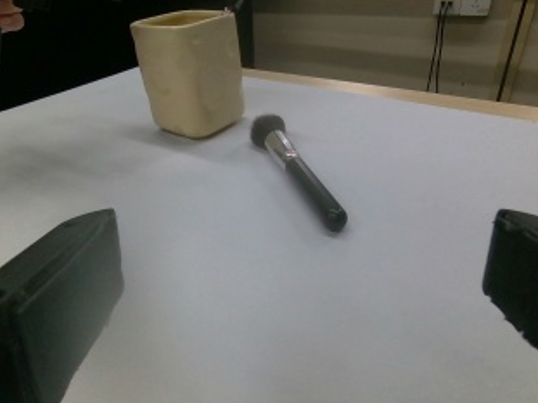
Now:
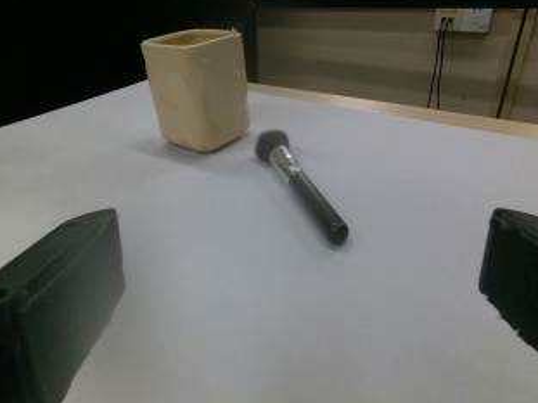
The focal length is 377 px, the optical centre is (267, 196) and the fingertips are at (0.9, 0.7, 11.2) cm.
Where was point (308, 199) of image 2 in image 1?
[306, 185]
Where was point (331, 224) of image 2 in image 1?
[329, 211]
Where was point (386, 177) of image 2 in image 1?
[386, 161]
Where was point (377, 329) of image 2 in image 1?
[378, 321]
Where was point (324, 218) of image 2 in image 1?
[322, 205]
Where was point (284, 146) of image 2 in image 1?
[280, 130]
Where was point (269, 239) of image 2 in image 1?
[264, 227]
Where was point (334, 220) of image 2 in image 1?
[332, 206]
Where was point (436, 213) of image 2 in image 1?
[438, 198]
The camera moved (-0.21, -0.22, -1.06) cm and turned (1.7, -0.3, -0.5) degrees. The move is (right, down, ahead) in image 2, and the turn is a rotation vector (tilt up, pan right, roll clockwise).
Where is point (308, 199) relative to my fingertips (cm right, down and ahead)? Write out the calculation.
Same point in image 1: (306, 185)
Lens distortion: small
Without the rotation = (306, 185) rotated by (-1.7, 0.3, 0.5) degrees = (308, 197)
Shift in y = 197 - 199 = -2 px, too small to triangulate
Estimated depth ≈ 28.4 cm
Right of the camera = (x - centre x) * depth / focal length = (308 - 267) * 28.4 / 377 = 3.1 cm
Down from the camera = (y - centre y) * depth / focal length = (199 - 196) * 28.4 / 377 = 0.2 cm
From the fingertips = (right, down, depth) - fingertips = (3.1, 0.2, 28.4) - (0.9, 0.7, 11.2) = (2.2, -0.5, 17.2) cm
Between the fingers? no
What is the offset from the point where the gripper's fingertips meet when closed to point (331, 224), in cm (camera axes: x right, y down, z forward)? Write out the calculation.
Same point in image 1: (329, 211)
Lens distortion: small
Without the rotation = (329, 211) rotated by (-1.7, 0.3, 0.5) degrees = (331, 223)
Shift in y = 223 - 224 = -1 px, too small to triangulate
Estimated depth ≈ 25.5 cm
Right of the camera = (x - centre x) * depth / focal length = (331 - 267) * 25.5 / 377 = 4.3 cm
Down from the camera = (y - centre y) * depth / focal length = (224 - 196) * 25.5 / 377 = 1.9 cm
From the fingertips = (right, down, depth) - fingertips = (4.3, 1.9, 25.5) - (0.9, 0.7, 11.2) = (3.4, 1.2, 14.3) cm
Between the fingers? no
